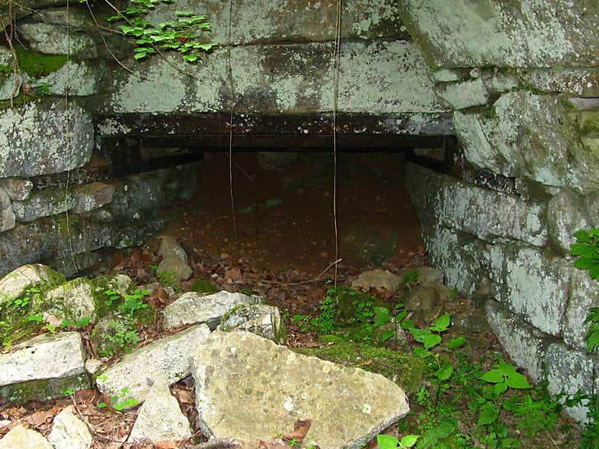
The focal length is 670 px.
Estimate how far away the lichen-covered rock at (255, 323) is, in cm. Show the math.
Edges: (220, 319), (284, 332)
Actual size: about 37.1 cm
Apparent size = sqrt((284 - 220)^2 + (332 - 319)^2) = 65 px
Distance from the camera = focal length * actual size / apparent size = 670 * 37.1 / 65 = 382.4 cm
